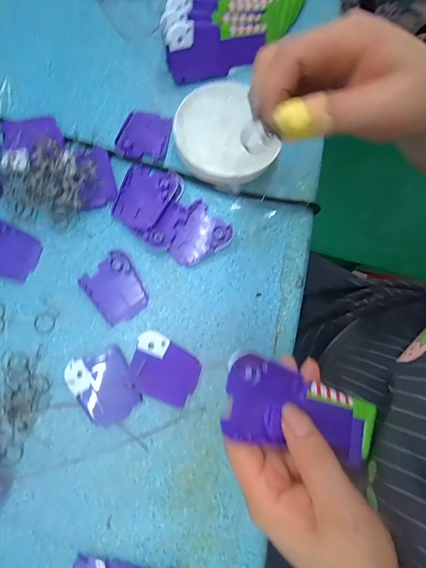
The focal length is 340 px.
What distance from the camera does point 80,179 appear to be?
29.5 cm

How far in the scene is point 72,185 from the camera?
0.289 metres

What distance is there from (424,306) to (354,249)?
343 millimetres

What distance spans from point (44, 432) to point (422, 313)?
0.392 m

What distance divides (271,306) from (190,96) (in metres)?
0.226

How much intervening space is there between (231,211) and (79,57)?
248 millimetres

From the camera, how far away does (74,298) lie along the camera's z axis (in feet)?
0.992

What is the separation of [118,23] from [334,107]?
0.324 metres

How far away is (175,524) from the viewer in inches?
10.72

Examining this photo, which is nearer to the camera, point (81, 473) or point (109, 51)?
point (81, 473)

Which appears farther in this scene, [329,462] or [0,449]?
[0,449]

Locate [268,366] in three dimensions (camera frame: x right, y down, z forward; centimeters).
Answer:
(3.3, 5.2, 22.0)

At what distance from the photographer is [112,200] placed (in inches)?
12.67

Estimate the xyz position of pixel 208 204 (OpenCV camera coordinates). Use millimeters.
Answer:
(-7, -81, 339)

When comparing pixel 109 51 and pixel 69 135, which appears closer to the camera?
pixel 69 135

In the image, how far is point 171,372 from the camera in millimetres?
296

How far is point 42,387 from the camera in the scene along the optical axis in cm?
27.8

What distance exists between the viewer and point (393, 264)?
2.315ft

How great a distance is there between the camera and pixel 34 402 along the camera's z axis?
0.273 m

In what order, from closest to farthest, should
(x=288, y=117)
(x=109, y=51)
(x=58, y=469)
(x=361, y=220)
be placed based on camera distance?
(x=288, y=117) → (x=58, y=469) → (x=109, y=51) → (x=361, y=220)

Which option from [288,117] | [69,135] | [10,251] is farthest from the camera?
[69,135]

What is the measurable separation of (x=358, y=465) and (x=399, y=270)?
552 mm

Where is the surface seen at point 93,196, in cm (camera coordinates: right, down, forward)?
(-11.9, -8.6, 31.7)
